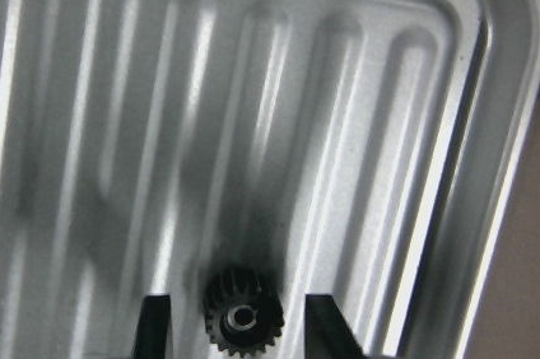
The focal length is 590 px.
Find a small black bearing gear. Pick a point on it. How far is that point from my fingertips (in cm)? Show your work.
Where the fingertips would meet: at (237, 331), depth ≈ 16.0 cm
Small black bearing gear: at (240, 303), depth ≈ 15.5 cm
Forward = object depth − fingertip depth = 15.5 − 16.0 = -0.5 cm
Right of the fingertips ≈ 0.0 cm
Down from the fingertips ≈ -0.9 cm
Total distance = √(forward² + right² + down²) = √((-0.5)² + 0.0² + (-0.9)²) = 1.0 cm
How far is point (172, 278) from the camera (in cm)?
16.6
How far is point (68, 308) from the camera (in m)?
0.166
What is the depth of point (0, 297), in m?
0.165
